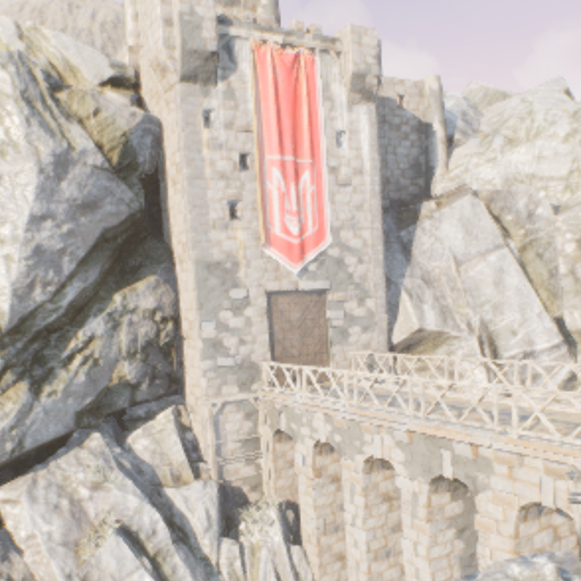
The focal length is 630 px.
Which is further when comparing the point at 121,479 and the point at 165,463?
the point at 165,463

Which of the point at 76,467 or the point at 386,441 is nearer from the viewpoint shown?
the point at 386,441

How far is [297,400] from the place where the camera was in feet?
73.2

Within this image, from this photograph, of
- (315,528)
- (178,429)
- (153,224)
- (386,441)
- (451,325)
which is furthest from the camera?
(451,325)

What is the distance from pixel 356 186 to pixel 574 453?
57.5 ft

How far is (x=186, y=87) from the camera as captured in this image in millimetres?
24456

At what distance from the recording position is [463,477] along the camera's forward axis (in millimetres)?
15794

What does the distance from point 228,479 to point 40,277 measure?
10244mm

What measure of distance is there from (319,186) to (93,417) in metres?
13.0

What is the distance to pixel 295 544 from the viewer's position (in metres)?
23.2

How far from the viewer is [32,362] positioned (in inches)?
826

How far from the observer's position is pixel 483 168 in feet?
111

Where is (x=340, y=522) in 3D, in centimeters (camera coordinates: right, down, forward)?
(187, 870, 2267)

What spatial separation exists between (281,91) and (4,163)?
10.9 meters

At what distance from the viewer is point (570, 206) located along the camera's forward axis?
107 feet

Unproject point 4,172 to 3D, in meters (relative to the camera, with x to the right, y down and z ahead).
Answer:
(-9.45, -3.76, 21.45)

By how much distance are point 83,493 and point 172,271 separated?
9.34 metres

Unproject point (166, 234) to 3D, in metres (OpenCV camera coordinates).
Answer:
(-5.09, -2.18, 26.45)

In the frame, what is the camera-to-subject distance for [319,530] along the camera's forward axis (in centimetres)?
2217

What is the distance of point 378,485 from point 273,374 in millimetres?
6151

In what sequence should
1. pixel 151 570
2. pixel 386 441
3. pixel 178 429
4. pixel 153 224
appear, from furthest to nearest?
pixel 153 224 → pixel 178 429 → pixel 151 570 → pixel 386 441

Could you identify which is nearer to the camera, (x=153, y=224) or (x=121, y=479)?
(x=121, y=479)

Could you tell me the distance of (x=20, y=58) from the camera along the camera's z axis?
2322cm
